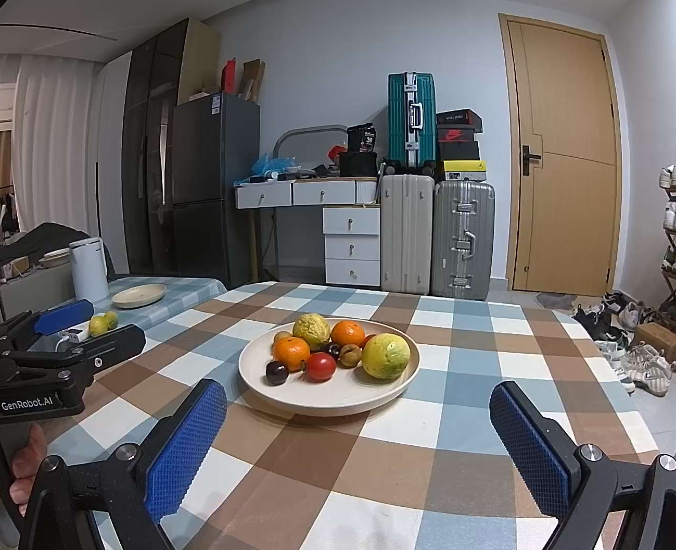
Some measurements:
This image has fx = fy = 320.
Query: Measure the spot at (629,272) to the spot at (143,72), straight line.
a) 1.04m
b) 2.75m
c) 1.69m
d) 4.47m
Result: d)
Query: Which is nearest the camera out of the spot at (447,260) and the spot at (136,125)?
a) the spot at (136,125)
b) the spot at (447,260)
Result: b)
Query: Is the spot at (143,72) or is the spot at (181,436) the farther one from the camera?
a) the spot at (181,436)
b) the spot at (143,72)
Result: b)
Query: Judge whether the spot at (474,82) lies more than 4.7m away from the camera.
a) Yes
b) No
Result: b)
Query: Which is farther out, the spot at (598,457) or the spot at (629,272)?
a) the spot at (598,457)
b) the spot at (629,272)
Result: b)
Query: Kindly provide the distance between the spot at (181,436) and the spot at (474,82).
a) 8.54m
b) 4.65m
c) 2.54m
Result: c)
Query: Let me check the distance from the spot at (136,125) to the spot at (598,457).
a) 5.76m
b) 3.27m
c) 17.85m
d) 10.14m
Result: b)
